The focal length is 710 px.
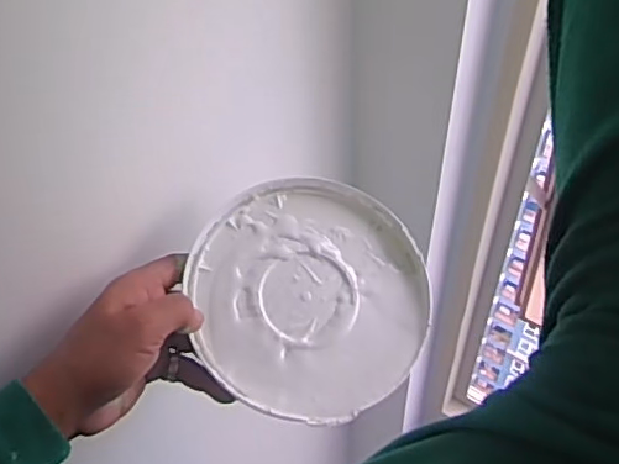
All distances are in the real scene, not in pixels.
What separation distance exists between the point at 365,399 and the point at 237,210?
6.37 inches

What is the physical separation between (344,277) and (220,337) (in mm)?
99

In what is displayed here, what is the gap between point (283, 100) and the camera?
1.989 ft

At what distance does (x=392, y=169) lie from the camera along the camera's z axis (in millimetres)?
705

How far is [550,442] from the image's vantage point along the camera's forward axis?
0.212 meters

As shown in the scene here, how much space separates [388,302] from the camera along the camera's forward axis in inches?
20.10

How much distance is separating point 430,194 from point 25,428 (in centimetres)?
43.7

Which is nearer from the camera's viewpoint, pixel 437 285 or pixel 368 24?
pixel 368 24

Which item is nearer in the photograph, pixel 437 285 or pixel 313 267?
pixel 313 267

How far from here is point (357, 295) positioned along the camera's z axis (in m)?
0.508

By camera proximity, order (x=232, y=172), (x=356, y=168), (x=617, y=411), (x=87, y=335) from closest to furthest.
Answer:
(x=617, y=411) → (x=87, y=335) → (x=232, y=172) → (x=356, y=168)

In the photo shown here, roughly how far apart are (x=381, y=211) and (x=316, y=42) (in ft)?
0.563

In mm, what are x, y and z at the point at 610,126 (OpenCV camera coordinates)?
(92, -32, 222)

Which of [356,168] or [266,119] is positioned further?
[356,168]

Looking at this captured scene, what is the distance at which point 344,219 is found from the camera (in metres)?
0.527

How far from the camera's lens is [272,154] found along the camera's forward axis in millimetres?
621

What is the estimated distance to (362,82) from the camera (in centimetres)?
66.4

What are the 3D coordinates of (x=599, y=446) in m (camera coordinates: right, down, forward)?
(0.081, 0.060, 0.202)

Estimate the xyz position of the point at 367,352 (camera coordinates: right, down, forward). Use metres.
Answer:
(0.040, 0.084, 0.496)

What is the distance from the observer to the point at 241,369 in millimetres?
477

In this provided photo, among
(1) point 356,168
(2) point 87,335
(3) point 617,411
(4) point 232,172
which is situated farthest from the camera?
(1) point 356,168

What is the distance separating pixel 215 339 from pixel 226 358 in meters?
0.015

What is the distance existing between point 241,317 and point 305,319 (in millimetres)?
45
